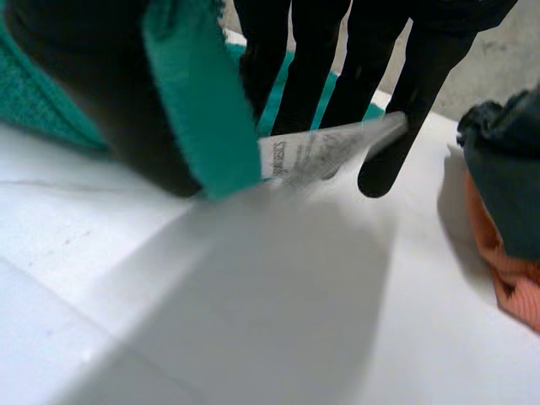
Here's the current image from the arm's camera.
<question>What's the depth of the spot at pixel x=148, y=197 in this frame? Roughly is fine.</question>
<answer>It's 0.15 metres away.</answer>
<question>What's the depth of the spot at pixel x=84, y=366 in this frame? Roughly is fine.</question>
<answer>It's 0.09 metres away.</answer>
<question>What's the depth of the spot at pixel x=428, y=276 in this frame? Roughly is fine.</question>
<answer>It's 0.16 metres away.</answer>
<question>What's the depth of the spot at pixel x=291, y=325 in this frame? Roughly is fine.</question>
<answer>It's 0.12 metres away.</answer>
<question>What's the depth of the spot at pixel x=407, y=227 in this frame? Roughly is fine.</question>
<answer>It's 0.19 metres away.</answer>
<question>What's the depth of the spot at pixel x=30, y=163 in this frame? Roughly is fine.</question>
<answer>It's 0.15 metres away.</answer>
